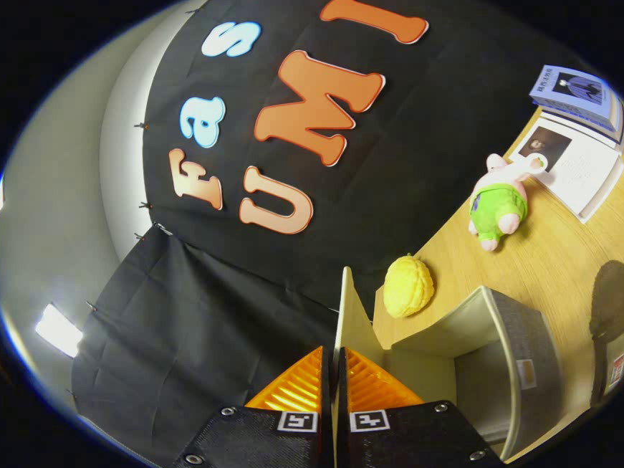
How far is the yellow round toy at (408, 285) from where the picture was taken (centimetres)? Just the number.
52.1
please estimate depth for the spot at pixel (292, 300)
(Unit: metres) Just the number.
1.065
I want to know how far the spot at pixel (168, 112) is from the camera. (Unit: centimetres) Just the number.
73.9
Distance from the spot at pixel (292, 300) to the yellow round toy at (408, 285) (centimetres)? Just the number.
67.1
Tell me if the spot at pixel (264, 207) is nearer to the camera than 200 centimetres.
Yes.
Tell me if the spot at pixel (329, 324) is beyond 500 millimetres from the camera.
Yes.
